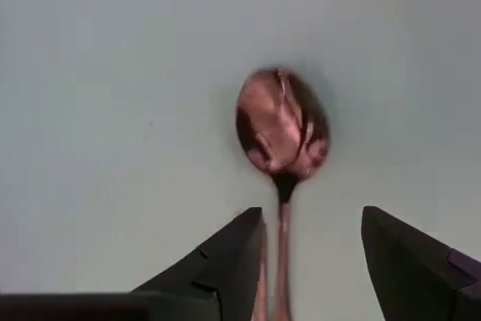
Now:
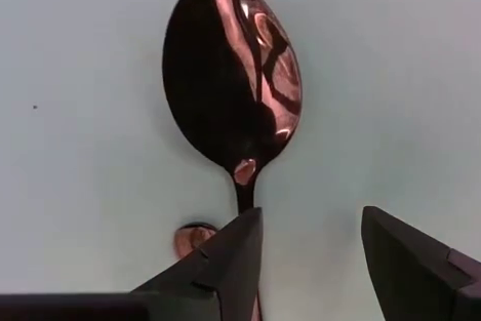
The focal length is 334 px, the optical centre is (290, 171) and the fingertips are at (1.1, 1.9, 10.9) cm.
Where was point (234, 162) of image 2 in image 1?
[279, 176]
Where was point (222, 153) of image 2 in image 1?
[270, 170]
